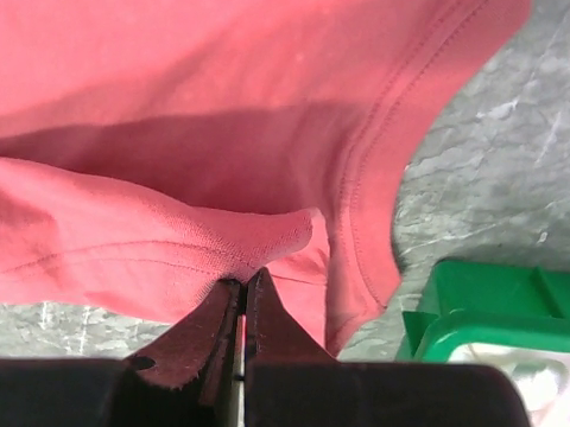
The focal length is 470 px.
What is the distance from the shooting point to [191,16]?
192 millimetres

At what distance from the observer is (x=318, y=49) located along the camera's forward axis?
7.74 inches

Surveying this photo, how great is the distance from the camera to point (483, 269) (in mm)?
261

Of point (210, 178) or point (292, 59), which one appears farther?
point (210, 178)

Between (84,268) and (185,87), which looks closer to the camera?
(185,87)

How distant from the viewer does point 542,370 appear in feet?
0.743

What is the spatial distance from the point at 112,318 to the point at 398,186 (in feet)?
0.687

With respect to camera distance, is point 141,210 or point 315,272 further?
point 315,272

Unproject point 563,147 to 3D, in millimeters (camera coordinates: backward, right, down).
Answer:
(-222, 130, -31)

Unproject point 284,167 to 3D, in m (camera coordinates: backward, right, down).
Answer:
(-0.226, 0.000, -0.022)

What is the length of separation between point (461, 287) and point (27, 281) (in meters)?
0.233

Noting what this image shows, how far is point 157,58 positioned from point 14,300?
169 mm

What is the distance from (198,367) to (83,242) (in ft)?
0.623

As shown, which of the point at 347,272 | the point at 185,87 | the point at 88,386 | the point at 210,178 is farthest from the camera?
the point at 347,272

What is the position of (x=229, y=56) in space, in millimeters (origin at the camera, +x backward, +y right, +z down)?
(-202, -24, -68)

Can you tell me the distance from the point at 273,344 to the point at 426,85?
0.156 meters

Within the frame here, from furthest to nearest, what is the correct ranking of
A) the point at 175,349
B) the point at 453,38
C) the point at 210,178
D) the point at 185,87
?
the point at 210,178 → the point at 185,87 → the point at 453,38 → the point at 175,349

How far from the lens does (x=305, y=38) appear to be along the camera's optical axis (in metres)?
0.195

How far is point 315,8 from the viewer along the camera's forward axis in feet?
0.615

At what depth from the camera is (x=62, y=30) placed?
0.650ft

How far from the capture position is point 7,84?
215mm

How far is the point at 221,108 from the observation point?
0.216 meters

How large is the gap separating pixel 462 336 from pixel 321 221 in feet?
0.274
